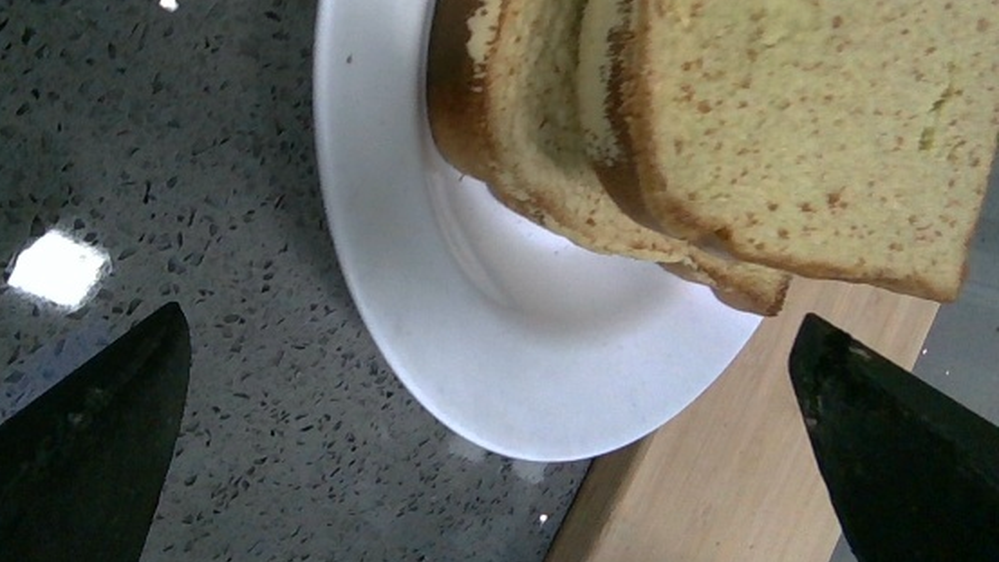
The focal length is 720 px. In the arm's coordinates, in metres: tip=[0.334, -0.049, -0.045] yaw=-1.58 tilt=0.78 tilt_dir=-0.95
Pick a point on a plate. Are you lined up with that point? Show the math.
Plate: pixel (551, 351)
Spot straight below the gripper: (361, 293)
Gap right in the image ~ 0.067 m
Gap up in the image ~ -0.024 m
Image right, in the arm's axes = (cos(yaw), sin(yaw)) = (cos(-1.58), sin(-1.58)) = (-0.009, -1.000)
Image up, in the arm's axes = (-sin(yaw), cos(yaw)) = (1.000, -0.009)
Move = gap right * image right + gap up * image up = 0.067 * (-0.009, -1.000) + (-0.024) * (1.000, -0.009) = (-0.025, -0.067) m
New position = tip + move = (0.334, -0.049) + (-0.025, -0.067) = (0.309, -0.116) m
Length of the move = sqrt((-0.025)**2 + (-0.067)**2) = 0.072 m
Lined up (within 0.02 m)? 0.072 >= 0.02, so no
